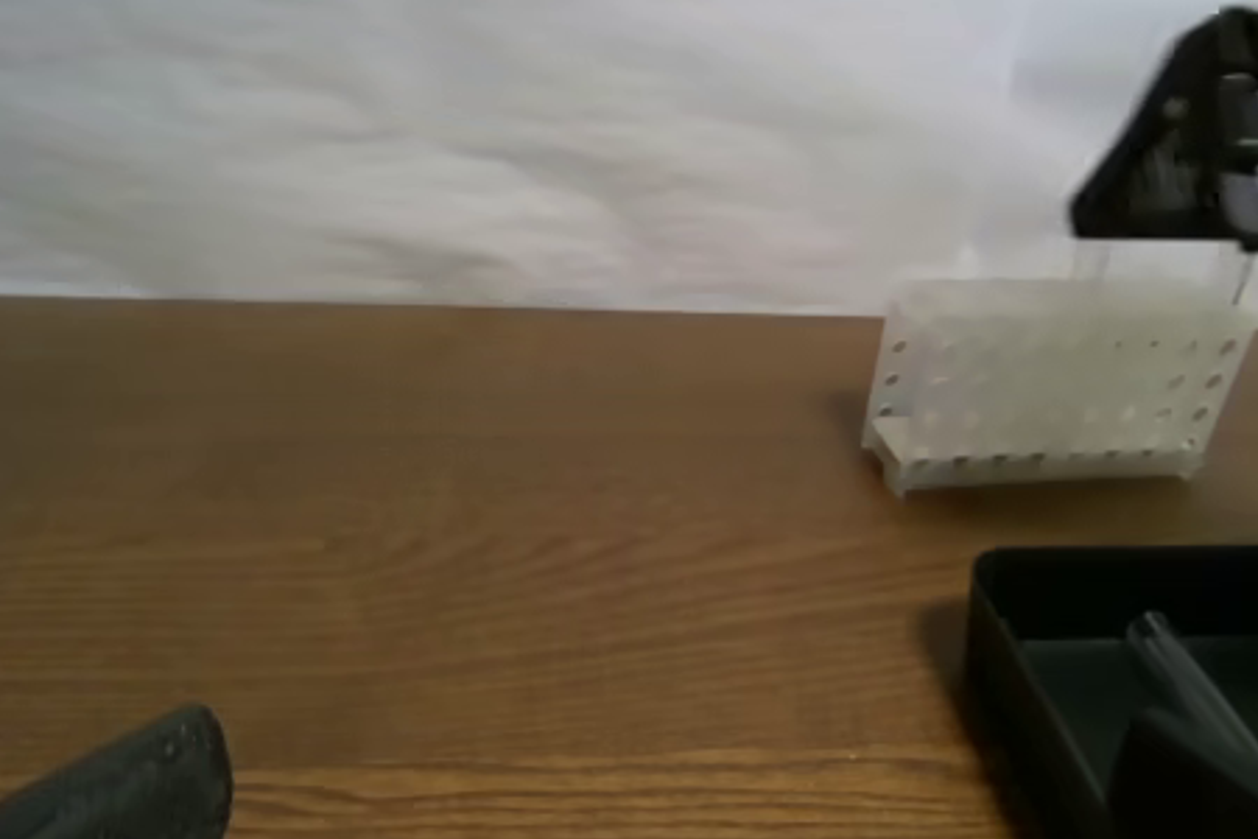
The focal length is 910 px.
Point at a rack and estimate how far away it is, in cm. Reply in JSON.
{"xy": [1060, 384], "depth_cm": 44.1}
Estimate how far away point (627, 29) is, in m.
0.546
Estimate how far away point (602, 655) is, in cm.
35.0
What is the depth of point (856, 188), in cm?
60.9
